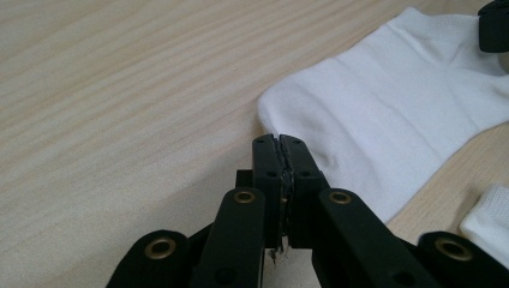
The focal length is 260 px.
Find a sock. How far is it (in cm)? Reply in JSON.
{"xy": [385, 107], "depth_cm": 13.1}
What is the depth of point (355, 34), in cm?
16.6
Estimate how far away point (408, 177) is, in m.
0.117
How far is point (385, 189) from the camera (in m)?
0.105
